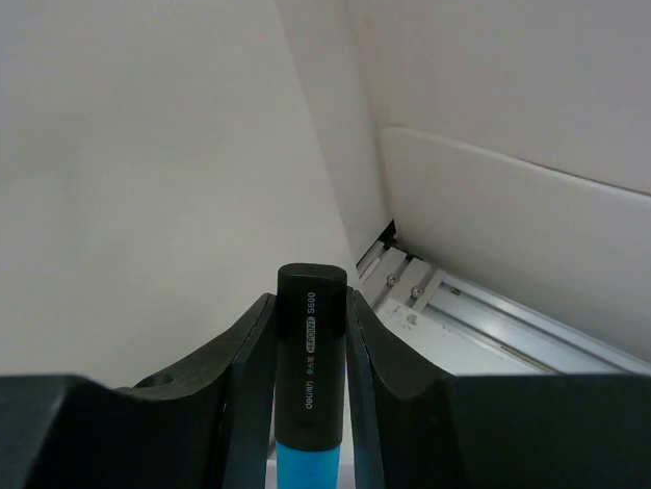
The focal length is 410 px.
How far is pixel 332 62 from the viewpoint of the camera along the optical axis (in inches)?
11.17

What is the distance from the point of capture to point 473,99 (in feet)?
0.906

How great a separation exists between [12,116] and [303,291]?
0.394 ft

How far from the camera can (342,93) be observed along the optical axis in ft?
1.011

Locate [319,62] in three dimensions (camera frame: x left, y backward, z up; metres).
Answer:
(0.004, -0.272, 0.120)

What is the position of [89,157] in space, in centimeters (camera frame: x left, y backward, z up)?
(9.8, -17.0, 3.6)

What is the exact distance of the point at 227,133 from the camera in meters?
0.221

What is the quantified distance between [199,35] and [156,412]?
0.186 meters

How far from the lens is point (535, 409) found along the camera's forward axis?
0.032m

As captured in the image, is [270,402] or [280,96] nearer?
[270,402]

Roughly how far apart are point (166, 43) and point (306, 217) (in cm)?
15.8

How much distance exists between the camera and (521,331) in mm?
375

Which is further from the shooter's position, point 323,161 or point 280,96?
point 323,161

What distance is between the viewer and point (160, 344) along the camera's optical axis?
9.64 inches

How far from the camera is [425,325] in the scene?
0.386m

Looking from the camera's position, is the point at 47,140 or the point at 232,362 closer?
the point at 232,362

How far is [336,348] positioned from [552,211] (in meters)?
0.245

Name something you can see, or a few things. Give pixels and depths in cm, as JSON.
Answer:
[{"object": "black-blue marker", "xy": [307, 351], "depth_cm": 12.7}]
